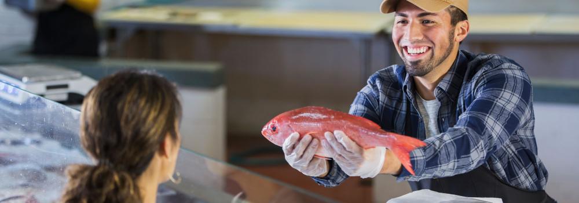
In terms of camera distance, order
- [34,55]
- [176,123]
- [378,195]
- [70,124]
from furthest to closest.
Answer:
[34,55], [378,195], [70,124], [176,123]

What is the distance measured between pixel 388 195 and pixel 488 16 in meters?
1.95

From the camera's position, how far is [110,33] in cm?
597

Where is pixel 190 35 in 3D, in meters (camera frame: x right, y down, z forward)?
(-0.82, -0.55, 6.06)

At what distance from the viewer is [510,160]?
1989 millimetres

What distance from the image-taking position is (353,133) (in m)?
1.67

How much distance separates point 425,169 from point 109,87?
749 millimetres

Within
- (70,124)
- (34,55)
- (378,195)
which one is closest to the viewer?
(70,124)

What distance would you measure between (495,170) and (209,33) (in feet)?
14.0

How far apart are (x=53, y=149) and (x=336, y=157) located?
785 millimetres

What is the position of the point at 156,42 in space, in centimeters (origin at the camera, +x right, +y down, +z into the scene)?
(-109, -48, 605)

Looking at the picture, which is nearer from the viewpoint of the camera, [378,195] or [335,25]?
[378,195]

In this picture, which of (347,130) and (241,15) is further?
(241,15)

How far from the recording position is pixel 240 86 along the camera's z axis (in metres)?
6.05

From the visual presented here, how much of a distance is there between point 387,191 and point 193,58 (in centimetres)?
248

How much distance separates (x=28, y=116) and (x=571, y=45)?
417cm

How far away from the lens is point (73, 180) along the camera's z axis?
1465mm

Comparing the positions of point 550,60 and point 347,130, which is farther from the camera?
point 550,60

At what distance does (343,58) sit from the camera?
5766 mm

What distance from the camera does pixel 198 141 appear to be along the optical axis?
468cm

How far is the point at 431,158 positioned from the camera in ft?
5.64

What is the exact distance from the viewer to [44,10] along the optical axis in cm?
536

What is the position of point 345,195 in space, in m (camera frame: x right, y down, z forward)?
(0.35, 0.58, 4.59)
